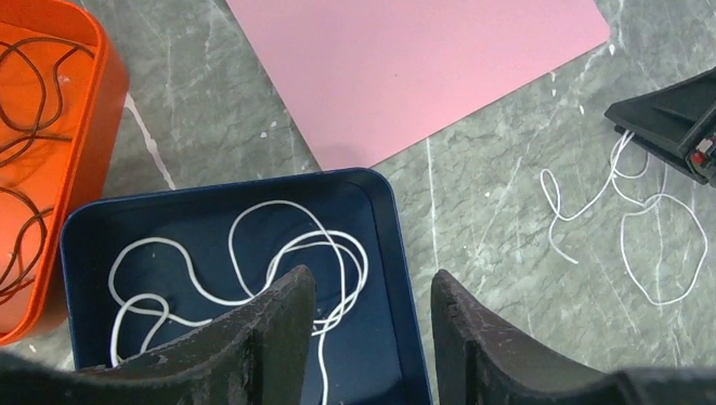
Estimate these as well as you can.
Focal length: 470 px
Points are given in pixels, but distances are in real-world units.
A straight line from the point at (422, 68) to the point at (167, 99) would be 0.190 m long.
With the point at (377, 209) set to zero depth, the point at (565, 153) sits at 0.066 m.
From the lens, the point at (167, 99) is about 0.324 m away.
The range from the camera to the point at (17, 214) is 0.291 m.
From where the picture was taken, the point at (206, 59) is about 0.335 m away.
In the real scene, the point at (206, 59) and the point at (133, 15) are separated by 0.053 m, point to point.
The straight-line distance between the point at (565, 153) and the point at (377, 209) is 0.187 m.
